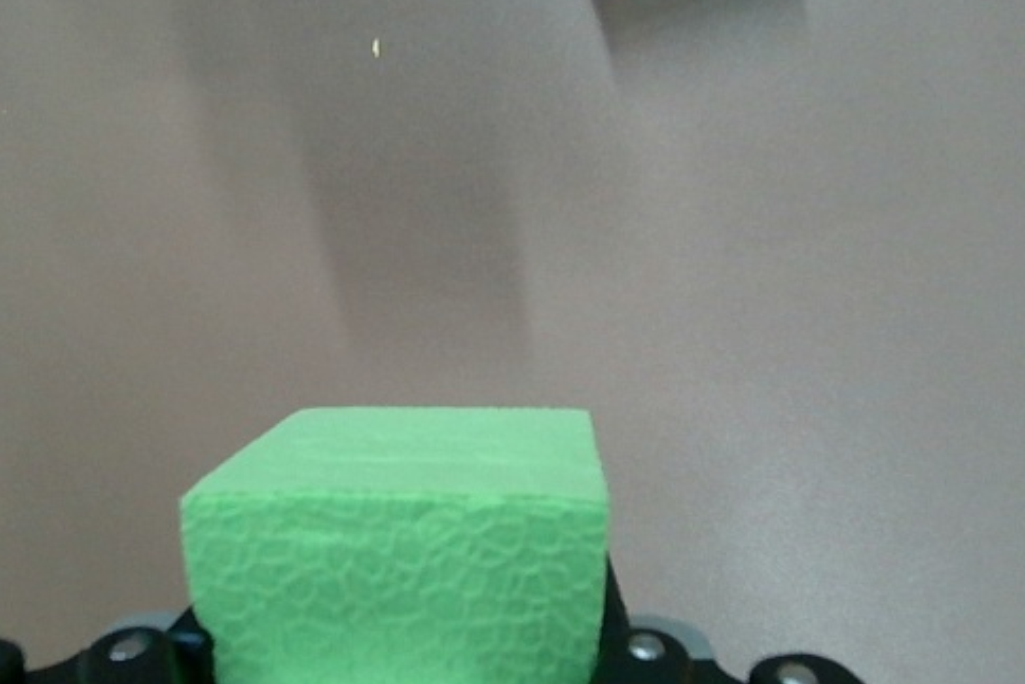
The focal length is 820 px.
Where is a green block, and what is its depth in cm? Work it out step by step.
Location: (394, 566)
Edge pixels: (191, 598), (602, 598)
Apparent span = 602 − 191 = 411 px
True span ≈ 6.1 cm
Distance from the camera = focal length × true span ÷ apparent span = 820 × 6.1 ÷ 411 = 12.2 cm
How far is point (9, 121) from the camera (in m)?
0.316
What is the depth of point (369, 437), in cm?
14.9
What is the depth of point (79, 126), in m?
0.311
